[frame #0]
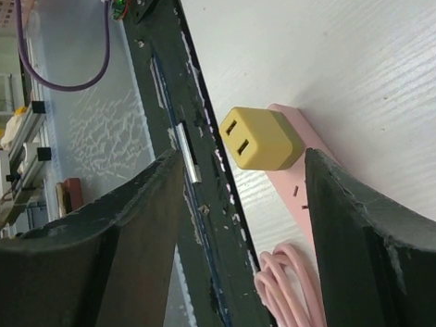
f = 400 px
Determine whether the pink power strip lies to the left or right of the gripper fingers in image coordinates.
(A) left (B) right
(B) right
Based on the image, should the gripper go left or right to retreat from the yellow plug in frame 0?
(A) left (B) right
(A) left
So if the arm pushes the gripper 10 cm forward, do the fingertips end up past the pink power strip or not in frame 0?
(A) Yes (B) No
(A) Yes
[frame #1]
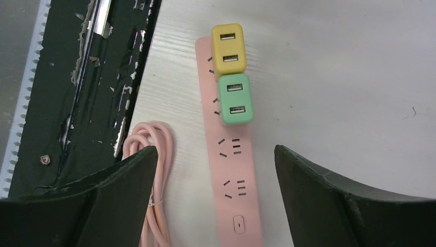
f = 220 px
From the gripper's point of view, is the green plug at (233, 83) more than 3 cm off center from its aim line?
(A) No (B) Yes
(A) No
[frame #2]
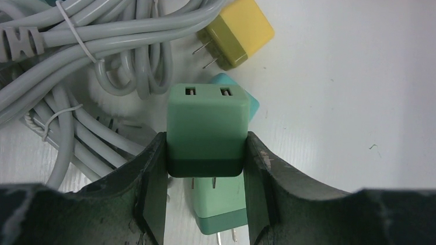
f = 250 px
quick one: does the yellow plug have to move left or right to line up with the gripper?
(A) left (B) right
(A) left
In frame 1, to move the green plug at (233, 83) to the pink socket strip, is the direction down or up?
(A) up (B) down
(B) down
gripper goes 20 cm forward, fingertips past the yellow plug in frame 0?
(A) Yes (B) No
(A) Yes
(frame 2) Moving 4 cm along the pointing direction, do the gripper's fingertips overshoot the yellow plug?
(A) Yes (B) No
(B) No
